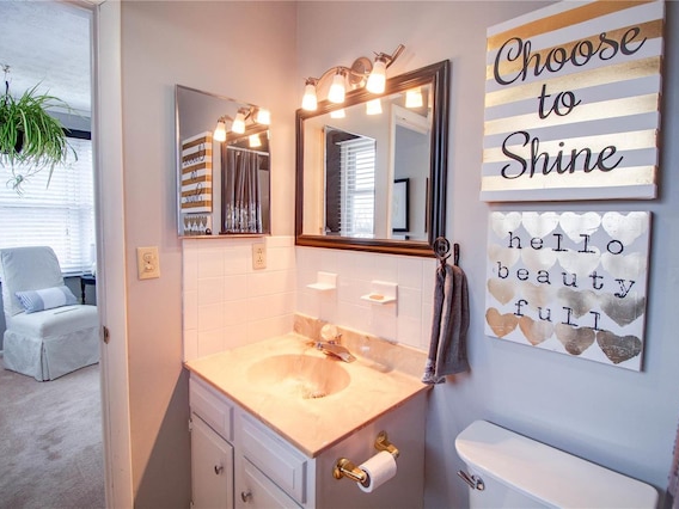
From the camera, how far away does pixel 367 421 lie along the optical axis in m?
1.01

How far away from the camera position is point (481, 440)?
3.32 ft

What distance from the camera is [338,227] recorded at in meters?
1.54

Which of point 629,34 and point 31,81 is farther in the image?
point 31,81

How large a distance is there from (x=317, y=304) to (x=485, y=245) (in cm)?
82

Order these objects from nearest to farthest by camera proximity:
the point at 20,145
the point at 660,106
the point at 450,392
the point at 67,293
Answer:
the point at 660,106 → the point at 450,392 → the point at 20,145 → the point at 67,293

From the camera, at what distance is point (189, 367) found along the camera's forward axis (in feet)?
4.49

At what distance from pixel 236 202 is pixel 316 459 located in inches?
39.6

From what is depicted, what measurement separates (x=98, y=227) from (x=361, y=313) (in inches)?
40.4

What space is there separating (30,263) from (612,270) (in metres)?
4.41

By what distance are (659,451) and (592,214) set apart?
578 millimetres

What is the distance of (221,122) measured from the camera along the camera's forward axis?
1424 mm

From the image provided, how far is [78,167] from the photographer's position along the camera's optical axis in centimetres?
388

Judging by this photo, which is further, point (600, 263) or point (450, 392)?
point (450, 392)

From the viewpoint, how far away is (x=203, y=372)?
4.30 feet

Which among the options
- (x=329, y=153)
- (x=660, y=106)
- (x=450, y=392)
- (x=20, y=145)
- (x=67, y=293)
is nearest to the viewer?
(x=660, y=106)

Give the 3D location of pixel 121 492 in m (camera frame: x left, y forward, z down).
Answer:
(0.80, 1.31, 0.87)

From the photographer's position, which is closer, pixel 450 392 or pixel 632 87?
pixel 632 87

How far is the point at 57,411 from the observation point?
99.6 inches

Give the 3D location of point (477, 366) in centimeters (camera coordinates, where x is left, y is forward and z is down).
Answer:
(-44, 114, 36)

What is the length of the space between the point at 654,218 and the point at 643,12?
47 cm

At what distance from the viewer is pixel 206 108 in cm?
138

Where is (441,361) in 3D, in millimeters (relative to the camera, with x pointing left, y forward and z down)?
(-318, 1109, 333)
